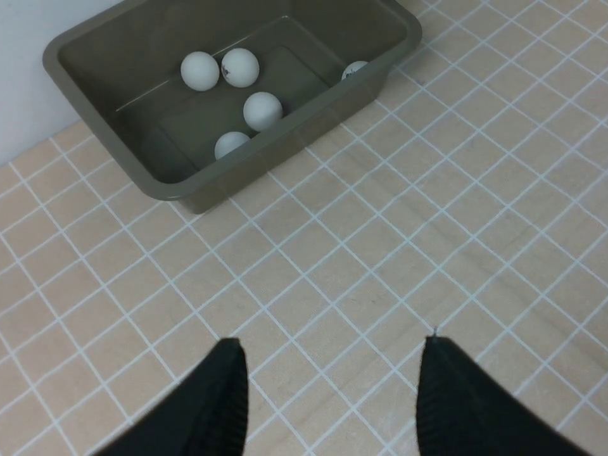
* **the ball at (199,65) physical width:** 39 mm.
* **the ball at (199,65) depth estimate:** 602 mm.
